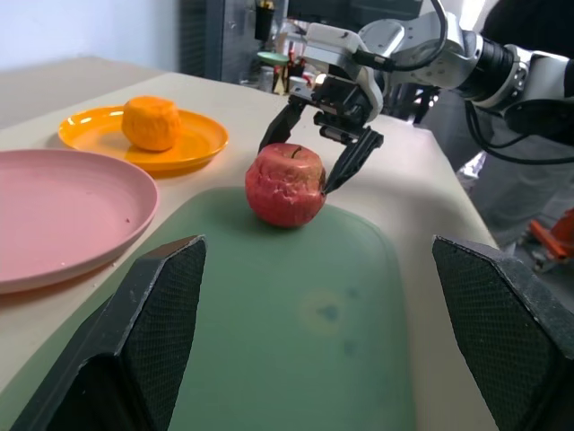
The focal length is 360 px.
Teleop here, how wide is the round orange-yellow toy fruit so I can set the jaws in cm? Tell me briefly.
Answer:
Close to 6.4 cm.
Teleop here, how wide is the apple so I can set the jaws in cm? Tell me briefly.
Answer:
Close to 6.7 cm.
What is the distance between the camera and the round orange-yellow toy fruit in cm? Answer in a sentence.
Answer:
The depth is 39.2 cm.
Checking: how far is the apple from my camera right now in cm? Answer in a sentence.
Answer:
The camera is 29.5 cm from the apple.
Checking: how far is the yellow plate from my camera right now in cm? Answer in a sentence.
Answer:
It's roughly 43.3 cm from the lens.
